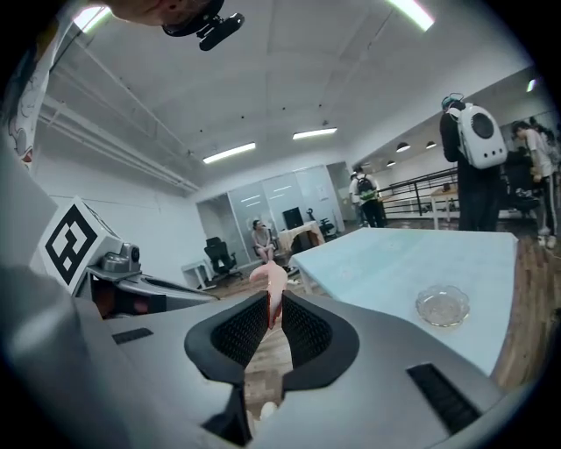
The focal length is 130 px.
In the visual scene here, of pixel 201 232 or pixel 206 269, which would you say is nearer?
pixel 206 269

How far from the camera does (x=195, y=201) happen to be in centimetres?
376.1

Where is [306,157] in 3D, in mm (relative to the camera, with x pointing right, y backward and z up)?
(918, -4015, 2227)

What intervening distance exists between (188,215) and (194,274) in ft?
5.640

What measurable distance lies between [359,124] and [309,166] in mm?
1980

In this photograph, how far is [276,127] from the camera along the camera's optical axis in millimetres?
3244

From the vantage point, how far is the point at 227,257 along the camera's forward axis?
2826mm

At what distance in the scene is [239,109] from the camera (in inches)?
91.53

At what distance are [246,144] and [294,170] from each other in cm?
180.3

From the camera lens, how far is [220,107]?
210.2 centimetres

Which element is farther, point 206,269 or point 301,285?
point 206,269

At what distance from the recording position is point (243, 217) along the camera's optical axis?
391.4 cm

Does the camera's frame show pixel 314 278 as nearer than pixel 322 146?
Yes

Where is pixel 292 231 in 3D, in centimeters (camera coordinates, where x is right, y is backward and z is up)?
(32.1, -302.7, -15.8)

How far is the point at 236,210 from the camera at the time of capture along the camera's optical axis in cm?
389.5

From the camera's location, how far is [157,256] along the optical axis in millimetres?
2025

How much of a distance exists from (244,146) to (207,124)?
104.4 cm

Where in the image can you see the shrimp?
[270, 283]
